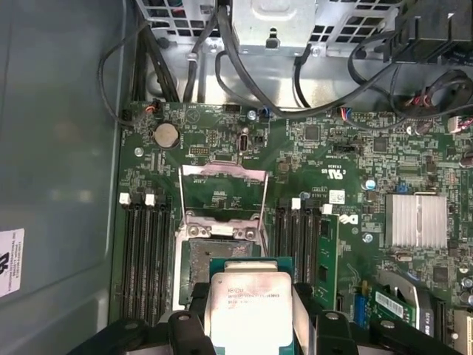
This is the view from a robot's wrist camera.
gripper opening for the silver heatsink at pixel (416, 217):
46 mm
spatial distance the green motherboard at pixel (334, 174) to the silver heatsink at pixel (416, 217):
71 mm
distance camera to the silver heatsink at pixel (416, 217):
231 mm
